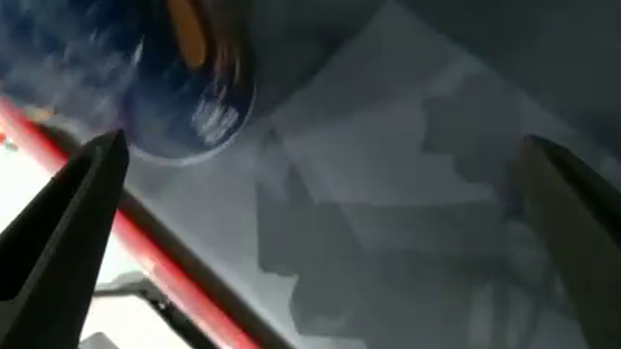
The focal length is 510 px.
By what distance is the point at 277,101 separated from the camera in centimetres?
23.1

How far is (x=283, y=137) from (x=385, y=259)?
0.070m

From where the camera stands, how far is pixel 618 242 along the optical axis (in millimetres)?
89

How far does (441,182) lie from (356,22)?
84mm

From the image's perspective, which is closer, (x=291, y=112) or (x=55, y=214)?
(x=55, y=214)

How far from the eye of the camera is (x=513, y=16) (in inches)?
9.18

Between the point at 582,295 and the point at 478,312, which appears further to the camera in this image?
the point at 478,312

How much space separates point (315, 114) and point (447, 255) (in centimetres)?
8.3

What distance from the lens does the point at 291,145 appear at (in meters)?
0.227

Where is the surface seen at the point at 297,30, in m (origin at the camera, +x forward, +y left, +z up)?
(0.239, 0.006, 0.068)

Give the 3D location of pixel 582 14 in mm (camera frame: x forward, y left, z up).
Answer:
(231, -123, 72)

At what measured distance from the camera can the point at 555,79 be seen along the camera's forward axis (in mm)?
226

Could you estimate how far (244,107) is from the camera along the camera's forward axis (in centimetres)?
23.1

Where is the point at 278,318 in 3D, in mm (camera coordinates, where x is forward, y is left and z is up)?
(213, 14, -60)

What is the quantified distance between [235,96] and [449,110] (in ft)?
0.309

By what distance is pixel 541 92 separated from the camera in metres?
0.225

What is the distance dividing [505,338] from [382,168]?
8.4cm

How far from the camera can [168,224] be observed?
0.730 feet

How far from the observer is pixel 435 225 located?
216mm

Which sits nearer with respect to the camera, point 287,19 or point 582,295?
point 582,295

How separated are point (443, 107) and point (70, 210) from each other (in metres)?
0.174
